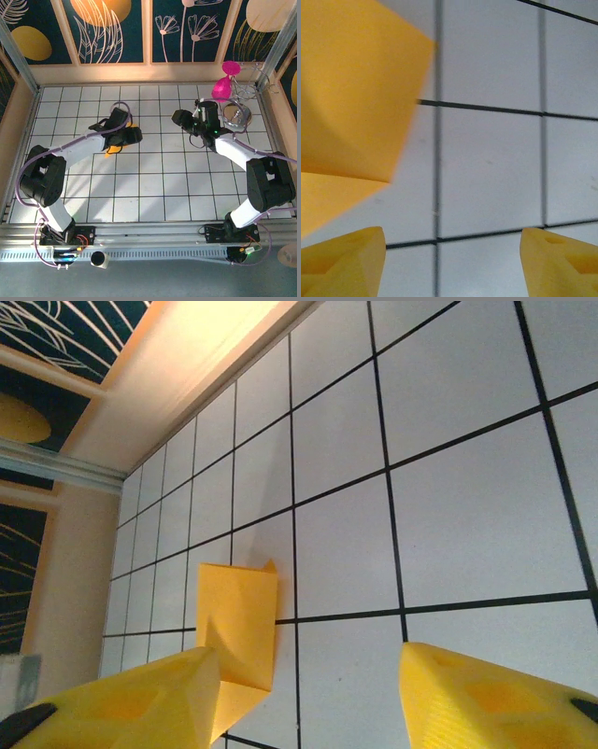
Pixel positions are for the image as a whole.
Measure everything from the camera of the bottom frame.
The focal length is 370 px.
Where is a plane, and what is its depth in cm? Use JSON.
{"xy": [238, 623], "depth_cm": 33.1}
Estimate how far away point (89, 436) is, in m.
0.644
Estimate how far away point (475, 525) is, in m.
0.211
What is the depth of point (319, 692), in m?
0.272
